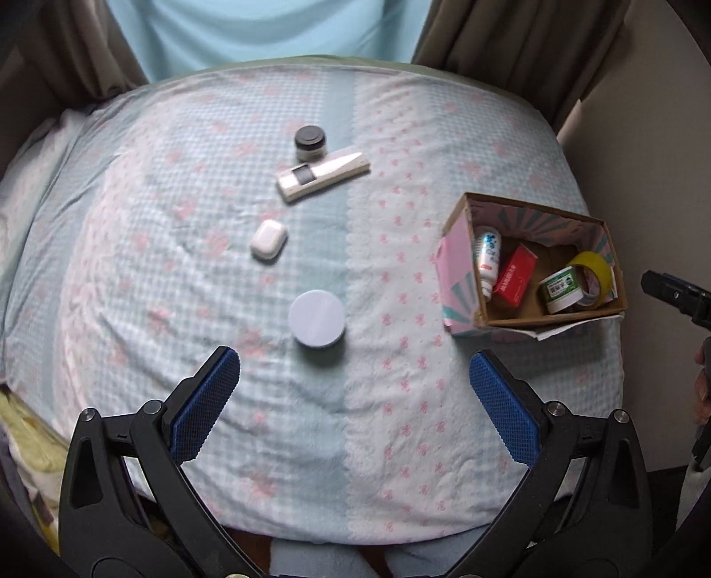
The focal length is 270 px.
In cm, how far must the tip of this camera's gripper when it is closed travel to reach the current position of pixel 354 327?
22.9

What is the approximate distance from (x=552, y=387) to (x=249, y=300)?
481 mm

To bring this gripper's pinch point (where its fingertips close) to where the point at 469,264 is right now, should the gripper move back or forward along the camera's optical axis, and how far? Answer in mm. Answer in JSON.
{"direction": "forward", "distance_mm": 174}

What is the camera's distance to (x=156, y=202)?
39.6 centimetres

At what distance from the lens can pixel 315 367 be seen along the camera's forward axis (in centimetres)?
33.1

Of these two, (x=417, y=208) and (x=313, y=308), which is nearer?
(x=313, y=308)

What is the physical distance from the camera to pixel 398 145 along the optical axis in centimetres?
47.5

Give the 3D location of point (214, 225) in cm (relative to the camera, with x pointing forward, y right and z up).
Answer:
(39.1, -22.5, 7.4)

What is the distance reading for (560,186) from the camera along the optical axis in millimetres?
490

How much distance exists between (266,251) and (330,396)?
0.696 feet

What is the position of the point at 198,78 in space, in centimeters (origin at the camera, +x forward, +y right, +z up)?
(52.4, -43.8, 53.6)

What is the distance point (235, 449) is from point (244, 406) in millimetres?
64

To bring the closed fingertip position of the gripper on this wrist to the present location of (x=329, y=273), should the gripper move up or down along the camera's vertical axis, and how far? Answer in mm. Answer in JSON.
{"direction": "up", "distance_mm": 33}

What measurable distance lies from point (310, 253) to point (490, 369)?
325mm

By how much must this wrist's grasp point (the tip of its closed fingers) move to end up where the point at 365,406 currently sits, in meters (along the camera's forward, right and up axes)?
(0.184, 0.011, -0.134)

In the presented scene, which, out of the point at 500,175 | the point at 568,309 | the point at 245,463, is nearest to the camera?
the point at 245,463

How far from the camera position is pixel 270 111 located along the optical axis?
48.9 centimetres

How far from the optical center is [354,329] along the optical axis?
0.356 metres

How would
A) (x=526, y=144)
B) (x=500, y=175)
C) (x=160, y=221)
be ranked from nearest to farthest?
(x=160, y=221) → (x=500, y=175) → (x=526, y=144)

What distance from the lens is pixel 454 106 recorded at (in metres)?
0.545

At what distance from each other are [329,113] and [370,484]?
641 mm

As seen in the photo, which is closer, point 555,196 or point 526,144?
point 555,196

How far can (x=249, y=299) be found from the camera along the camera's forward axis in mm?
355

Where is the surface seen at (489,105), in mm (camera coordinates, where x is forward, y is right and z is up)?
(565, 351, 440)

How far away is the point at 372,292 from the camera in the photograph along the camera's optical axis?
0.376 metres

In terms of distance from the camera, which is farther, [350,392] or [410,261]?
[410,261]

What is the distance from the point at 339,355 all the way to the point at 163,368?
0.835 ft
